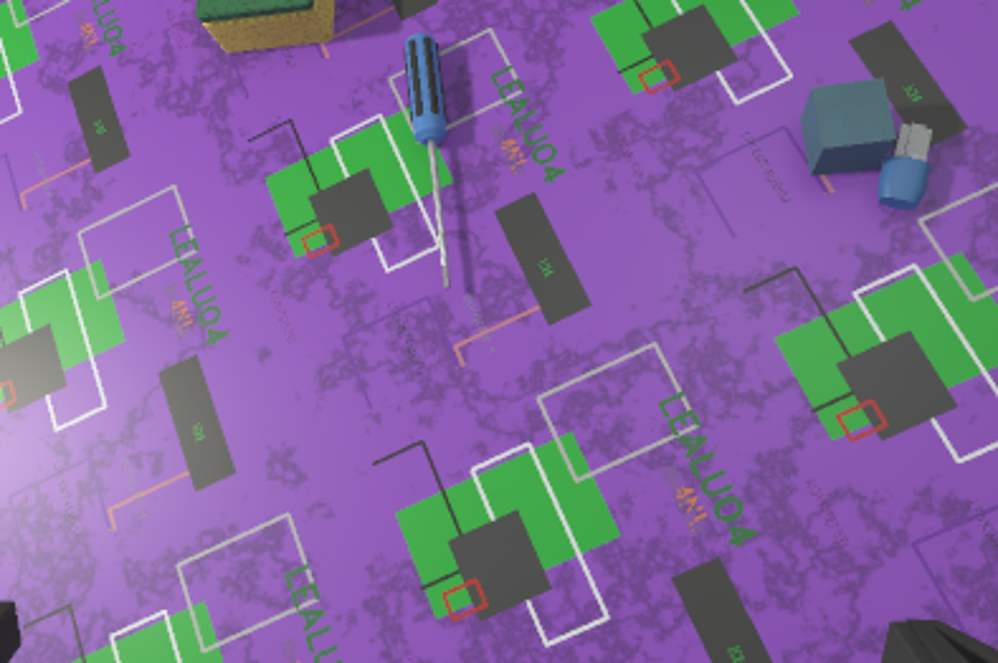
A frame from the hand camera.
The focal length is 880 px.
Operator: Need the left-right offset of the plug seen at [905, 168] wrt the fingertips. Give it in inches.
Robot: It's 7.0 inches to the right.
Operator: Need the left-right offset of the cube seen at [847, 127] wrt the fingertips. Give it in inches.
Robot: It's 5.9 inches to the right.
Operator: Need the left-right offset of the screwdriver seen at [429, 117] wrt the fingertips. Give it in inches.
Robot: It's 0.6 inches to the left.
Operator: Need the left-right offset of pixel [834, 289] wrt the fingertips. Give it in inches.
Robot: It's 5.9 inches to the right.
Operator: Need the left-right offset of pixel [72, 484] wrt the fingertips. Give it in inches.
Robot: It's 6.9 inches to the left.
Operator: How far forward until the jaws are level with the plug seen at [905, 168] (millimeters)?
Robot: The plug seen at [905, 168]: 259 millimeters.
